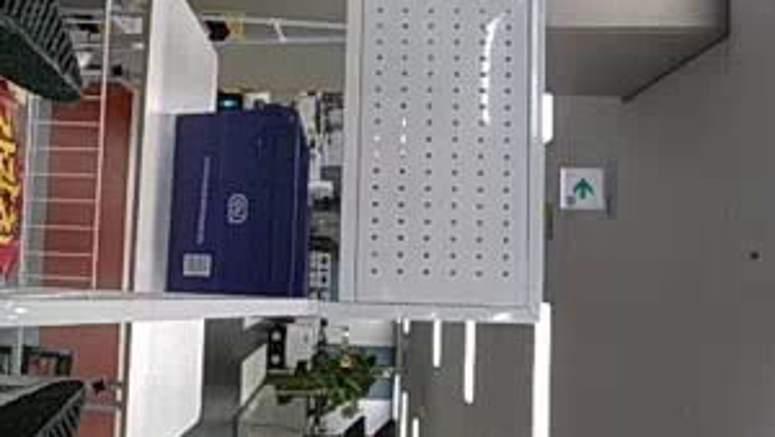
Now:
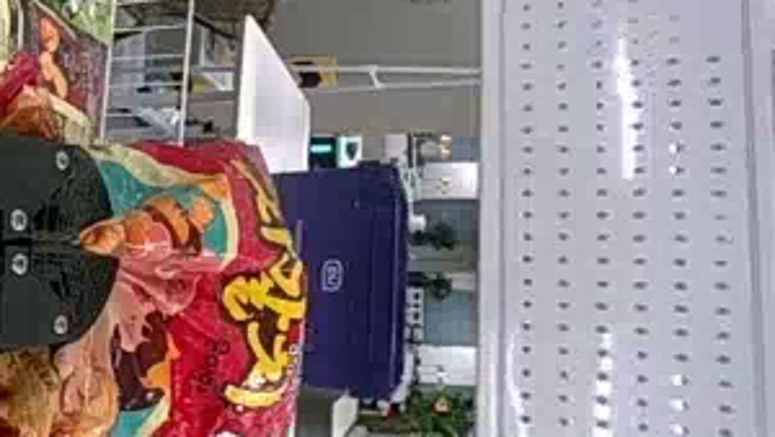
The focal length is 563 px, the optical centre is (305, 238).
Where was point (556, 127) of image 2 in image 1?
[400, 56]
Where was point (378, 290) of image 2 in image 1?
[279, 222]
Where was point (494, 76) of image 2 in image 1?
[357, 21]
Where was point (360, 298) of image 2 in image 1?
[263, 229]
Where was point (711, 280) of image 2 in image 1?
[501, 169]
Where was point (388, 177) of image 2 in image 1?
[289, 118]
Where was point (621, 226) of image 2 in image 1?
[442, 133]
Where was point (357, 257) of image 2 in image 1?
[261, 192]
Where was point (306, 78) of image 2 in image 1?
[214, 30]
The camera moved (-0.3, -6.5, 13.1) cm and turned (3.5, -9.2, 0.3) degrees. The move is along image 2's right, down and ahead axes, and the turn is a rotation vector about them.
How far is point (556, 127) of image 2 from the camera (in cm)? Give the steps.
Same point in image 1: (400, 56)
Lens distortion: small
Without the rotation = (400, 56) rotated by (-3.5, 9.2, -0.3) degrees = (493, 86)
Parallax in x = 493 - 556 = -63 px
Pixels from centre = 493 - 305 = 188 px
Depth = (focal length * move right - pixels from centre * move ahead) / parallax = (563 * (-0.3) - 188 * 13.1) / (-63) = (-168.9 - 2462.8) / (-63) = -2631.7 / (-63) = 41.8 cm
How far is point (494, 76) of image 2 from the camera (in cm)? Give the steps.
Same point in image 1: (357, 21)
Lens distortion: small
Without the rotation = (357, 21) rotated by (-3.5, 9.2, -0.3) degrees = (447, 54)
Parallax in x = 447 - 494 = -47 px
Pixels from centre = 447 - 305 = 142 px
Depth = (focal length * move right - pixels from centre * move ahead) / parallax = (563 * (-0.3) - 142 * 13.1) / (-47) = (-168.9 - 1860.2) / (-47) = -2029.1 / (-47) = 43.2 cm
